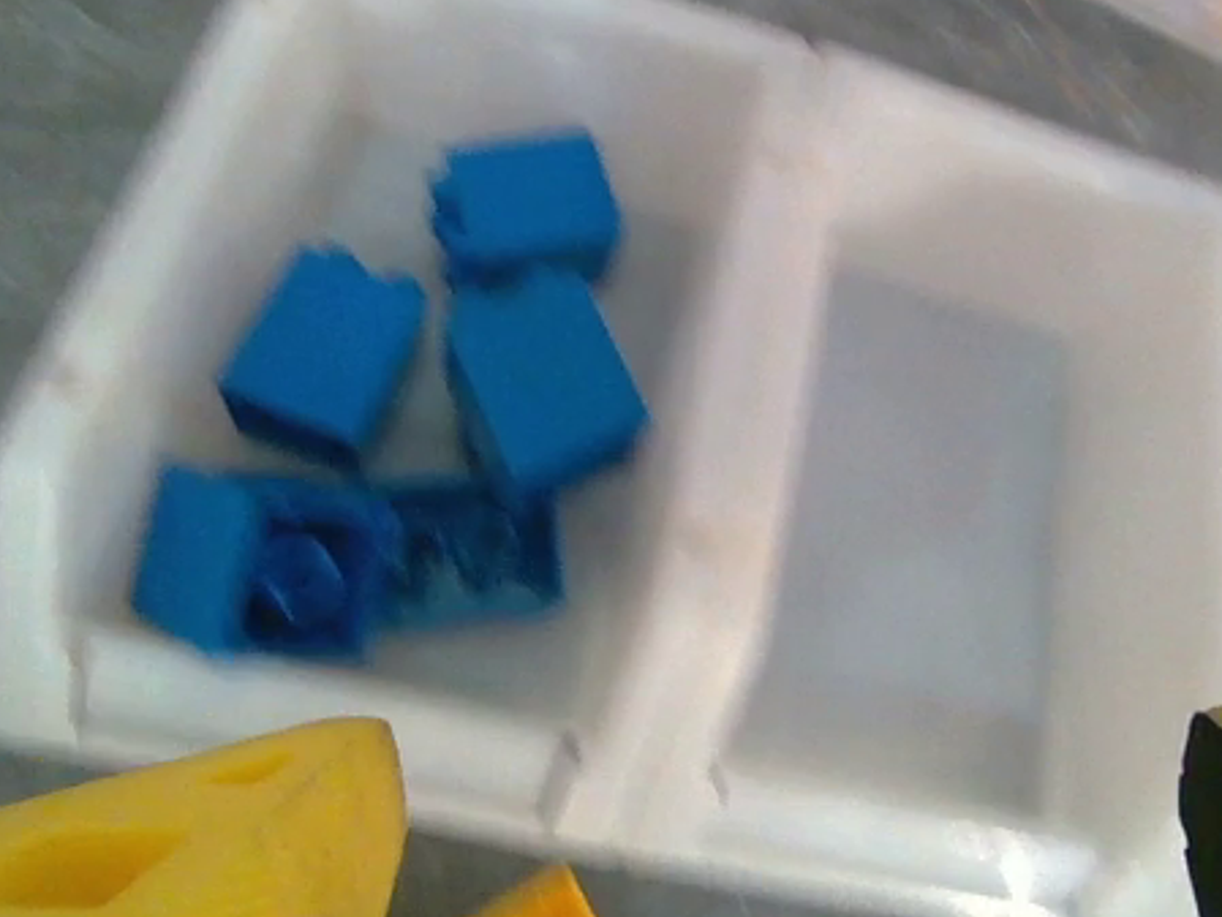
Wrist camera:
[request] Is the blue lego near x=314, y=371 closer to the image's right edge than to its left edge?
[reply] No.
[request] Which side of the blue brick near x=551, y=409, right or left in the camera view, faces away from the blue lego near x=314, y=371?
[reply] Right.
